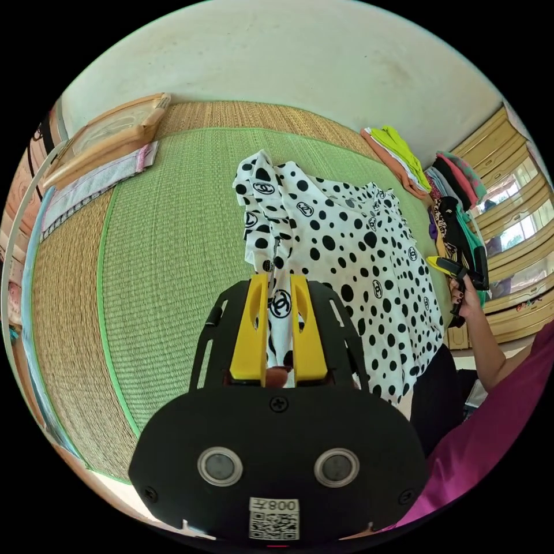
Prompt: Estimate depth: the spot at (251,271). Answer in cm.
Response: 20.7 centimeters.

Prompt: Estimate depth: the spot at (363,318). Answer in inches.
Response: 9.5 inches.

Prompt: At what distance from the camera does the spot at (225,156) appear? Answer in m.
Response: 0.246 meters.

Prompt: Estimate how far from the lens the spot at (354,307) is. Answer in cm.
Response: 24.1 centimeters.

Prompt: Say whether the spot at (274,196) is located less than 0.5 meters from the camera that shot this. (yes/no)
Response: Yes.

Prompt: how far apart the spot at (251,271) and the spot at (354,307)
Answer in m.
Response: 0.169 meters.

